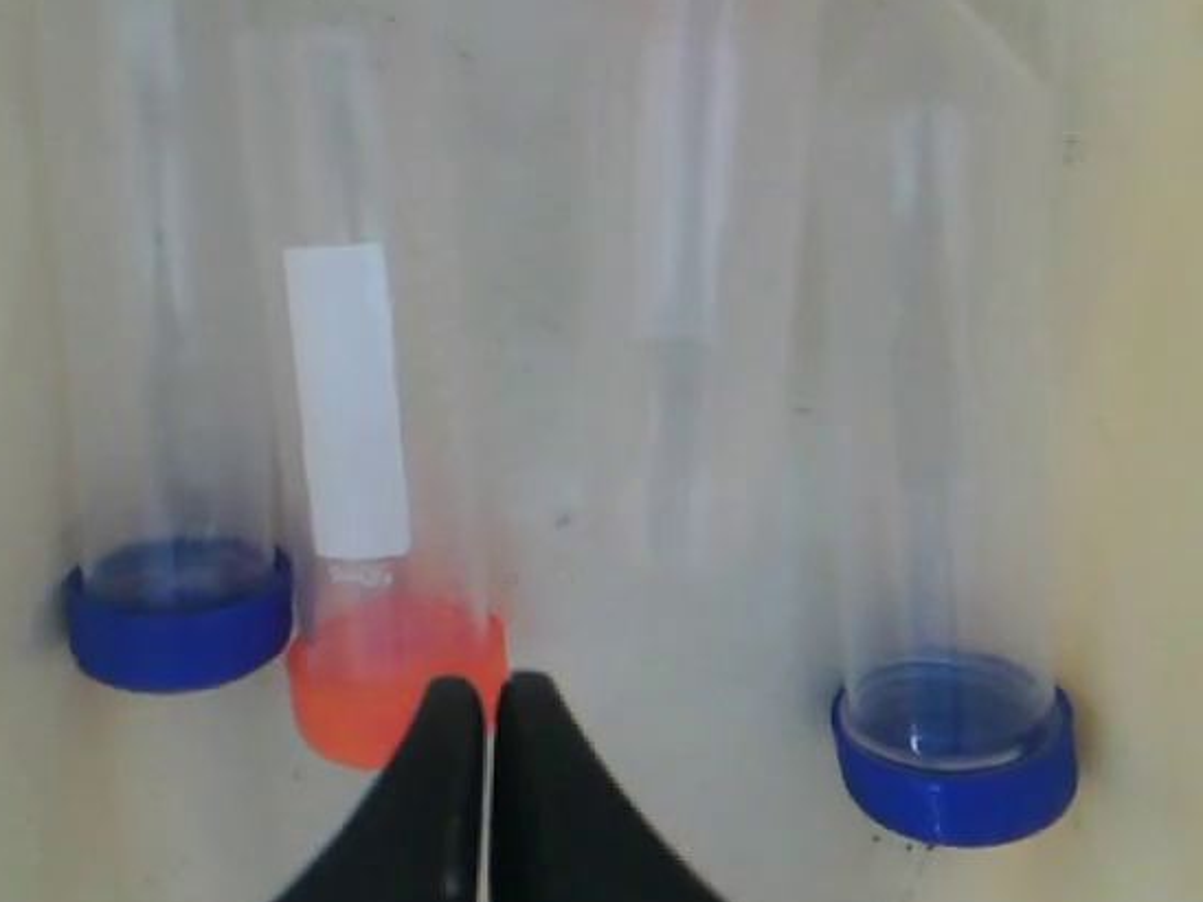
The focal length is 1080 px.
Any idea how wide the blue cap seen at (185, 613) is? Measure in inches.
1.3in.
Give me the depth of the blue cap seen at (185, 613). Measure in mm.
162mm.
